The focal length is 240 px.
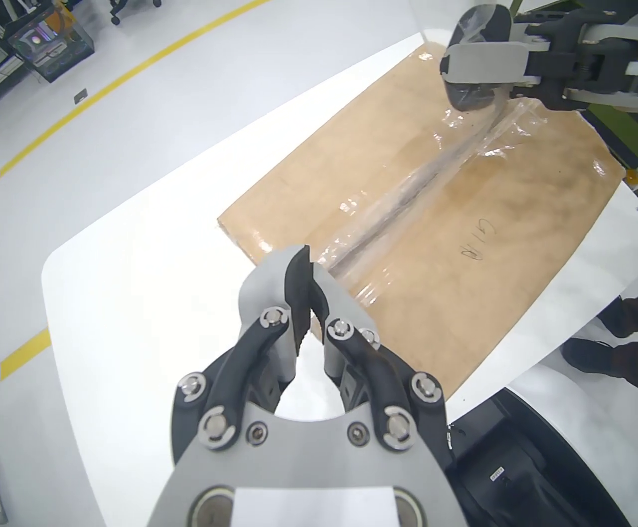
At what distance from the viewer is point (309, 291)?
110 mm

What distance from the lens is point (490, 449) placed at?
56.6 cm

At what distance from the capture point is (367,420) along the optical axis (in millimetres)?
63

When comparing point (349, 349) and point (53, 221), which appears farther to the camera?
point (53, 221)

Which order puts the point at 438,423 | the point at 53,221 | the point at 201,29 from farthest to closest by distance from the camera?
the point at 201,29, the point at 53,221, the point at 438,423

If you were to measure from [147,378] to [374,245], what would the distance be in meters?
0.405

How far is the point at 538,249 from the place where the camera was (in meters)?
0.181

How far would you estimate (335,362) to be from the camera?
81mm

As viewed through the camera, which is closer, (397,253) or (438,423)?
(438,423)

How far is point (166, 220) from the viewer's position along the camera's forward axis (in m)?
0.432

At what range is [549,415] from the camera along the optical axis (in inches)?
19.32

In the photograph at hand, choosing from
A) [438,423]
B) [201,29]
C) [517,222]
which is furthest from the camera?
[201,29]

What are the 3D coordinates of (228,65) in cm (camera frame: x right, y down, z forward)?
(-51.1, -124.3, 140.7)

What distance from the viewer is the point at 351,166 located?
0.222m

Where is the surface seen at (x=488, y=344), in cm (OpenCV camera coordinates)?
(13.0, 5.7, 16.9)

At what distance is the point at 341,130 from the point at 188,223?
0.320 metres

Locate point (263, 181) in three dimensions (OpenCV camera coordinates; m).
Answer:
(-0.047, -0.083, 0.234)

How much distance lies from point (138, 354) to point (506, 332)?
48.3 centimetres

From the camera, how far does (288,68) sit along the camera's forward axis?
133.7cm

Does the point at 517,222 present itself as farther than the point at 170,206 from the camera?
No

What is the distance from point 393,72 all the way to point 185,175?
0.391 metres

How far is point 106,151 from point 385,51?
164.8 cm

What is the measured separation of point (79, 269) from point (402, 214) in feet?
1.883
